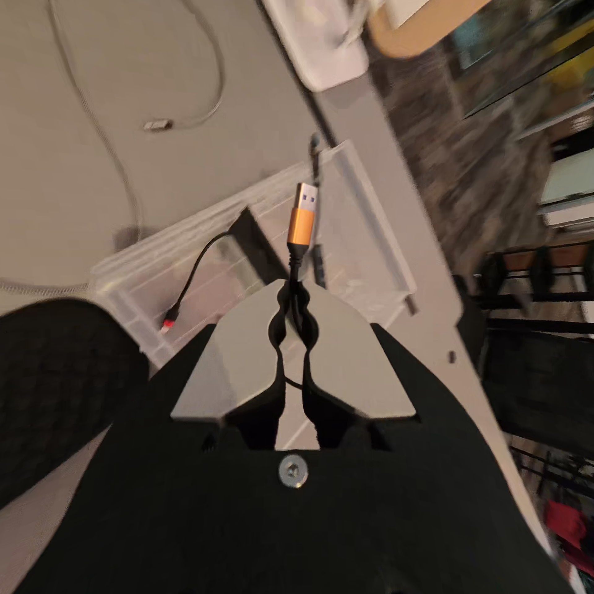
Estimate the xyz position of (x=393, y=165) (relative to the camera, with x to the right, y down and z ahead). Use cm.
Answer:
(19.0, -25.7, 48.8)

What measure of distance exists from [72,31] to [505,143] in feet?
12.082

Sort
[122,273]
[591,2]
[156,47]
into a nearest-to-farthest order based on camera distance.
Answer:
[122,273] < [156,47] < [591,2]

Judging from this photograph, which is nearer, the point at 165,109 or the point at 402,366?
the point at 402,366

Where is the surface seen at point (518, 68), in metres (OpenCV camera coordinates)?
(2.600, -2.687, 2.927)

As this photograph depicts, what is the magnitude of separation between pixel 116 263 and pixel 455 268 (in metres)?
2.314

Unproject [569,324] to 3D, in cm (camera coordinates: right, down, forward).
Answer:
(192.7, 19.8, 176.3)

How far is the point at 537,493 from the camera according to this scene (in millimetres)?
2819

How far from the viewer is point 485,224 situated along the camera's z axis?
2.326m

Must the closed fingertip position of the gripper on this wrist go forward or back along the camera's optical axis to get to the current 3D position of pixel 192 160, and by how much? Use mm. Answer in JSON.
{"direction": "forward", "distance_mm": 145}

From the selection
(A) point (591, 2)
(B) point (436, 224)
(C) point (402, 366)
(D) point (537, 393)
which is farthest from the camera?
(A) point (591, 2)

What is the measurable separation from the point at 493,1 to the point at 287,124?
4214 mm

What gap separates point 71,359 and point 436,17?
19.16 inches

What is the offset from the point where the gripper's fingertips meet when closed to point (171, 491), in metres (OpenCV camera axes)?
(-0.023, 0.043, -0.098)

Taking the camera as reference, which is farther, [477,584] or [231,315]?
[231,315]

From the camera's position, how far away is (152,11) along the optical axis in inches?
10.69

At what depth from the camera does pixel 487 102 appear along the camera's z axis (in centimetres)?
202.1

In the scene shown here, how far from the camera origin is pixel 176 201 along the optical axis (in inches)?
11.03

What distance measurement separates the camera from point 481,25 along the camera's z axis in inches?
96.35

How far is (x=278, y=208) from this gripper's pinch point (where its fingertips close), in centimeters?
23.6

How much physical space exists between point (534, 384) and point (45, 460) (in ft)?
5.010

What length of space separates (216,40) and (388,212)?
1.175 ft

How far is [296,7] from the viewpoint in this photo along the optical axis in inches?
14.46

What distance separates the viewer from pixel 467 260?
2.108 metres

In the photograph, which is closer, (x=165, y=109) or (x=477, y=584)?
(x=477, y=584)

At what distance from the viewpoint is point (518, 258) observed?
2238mm

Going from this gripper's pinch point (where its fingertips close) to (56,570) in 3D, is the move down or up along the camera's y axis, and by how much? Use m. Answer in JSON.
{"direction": "down", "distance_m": 0.052}
